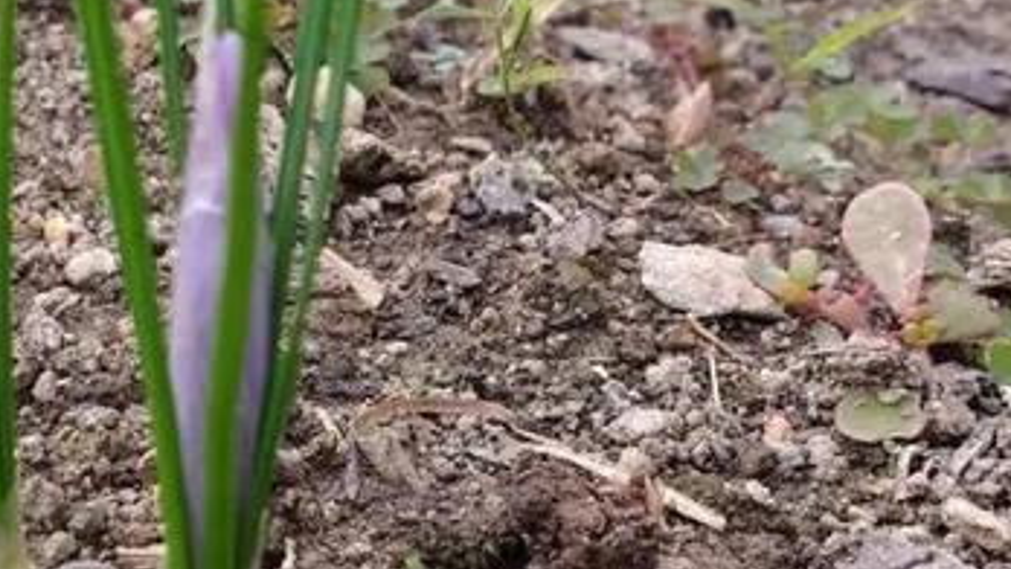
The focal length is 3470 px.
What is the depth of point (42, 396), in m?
0.39
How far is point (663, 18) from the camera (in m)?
0.53
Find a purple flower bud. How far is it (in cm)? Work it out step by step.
Location: (210, 271)
Edges: (199, 544), (216, 39)
Size in the image = √((216 - 199)² + (544 - 39)²) = 505 px
Physical size ≈ 4.4 cm
Distance = focal length × physical size / size in the image = 3470 × 4.4 / 505 = 30.2 cm
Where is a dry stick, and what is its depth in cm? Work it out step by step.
Location: (530, 442)
Edges: (376, 402), (724, 521)
Size in the image = √((724 - 376)² + (521 - 402)²) = 368 px
Physical size ≈ 4.1 cm
Distance = focal length × physical size / size in the image = 3470 × 4.1 / 368 = 38.7 cm
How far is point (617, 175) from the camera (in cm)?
44.8
